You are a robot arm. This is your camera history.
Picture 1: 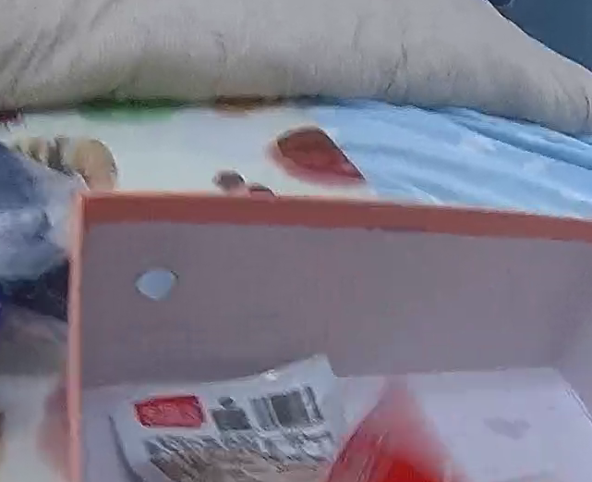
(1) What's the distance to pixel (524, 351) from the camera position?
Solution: Depth: 39.1 cm.
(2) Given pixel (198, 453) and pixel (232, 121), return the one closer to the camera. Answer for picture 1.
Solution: I'd say pixel (198, 453).
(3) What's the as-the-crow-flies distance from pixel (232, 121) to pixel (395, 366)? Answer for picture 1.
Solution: My estimate is 29.9 cm.
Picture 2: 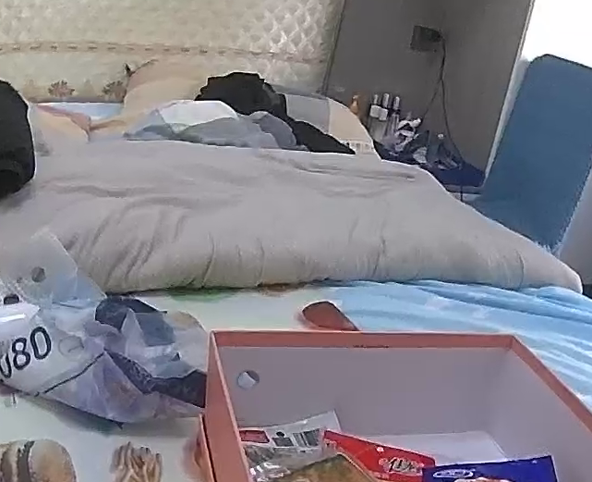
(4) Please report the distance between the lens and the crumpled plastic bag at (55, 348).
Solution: Somewhere near 61.5 cm.
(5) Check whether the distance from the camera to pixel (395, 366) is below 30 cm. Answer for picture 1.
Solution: No.
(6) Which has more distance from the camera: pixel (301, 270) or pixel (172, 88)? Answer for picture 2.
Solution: That's pixel (172, 88).
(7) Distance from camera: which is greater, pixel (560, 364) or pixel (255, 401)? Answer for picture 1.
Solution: That's pixel (560, 364).
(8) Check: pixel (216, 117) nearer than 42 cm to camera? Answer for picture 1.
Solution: No.
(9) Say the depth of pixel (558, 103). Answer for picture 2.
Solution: It's 183.9 cm away.
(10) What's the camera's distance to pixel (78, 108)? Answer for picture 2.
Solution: The camera is 176.1 cm from pixel (78, 108).
